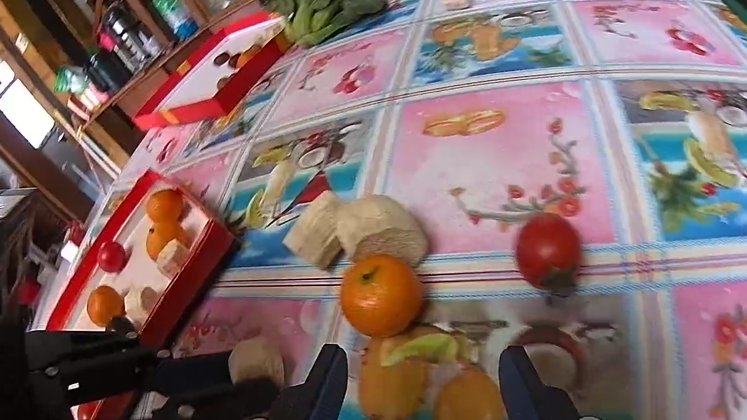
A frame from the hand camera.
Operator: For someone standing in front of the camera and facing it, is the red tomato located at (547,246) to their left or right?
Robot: left
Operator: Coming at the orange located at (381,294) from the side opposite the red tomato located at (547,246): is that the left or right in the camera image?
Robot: left
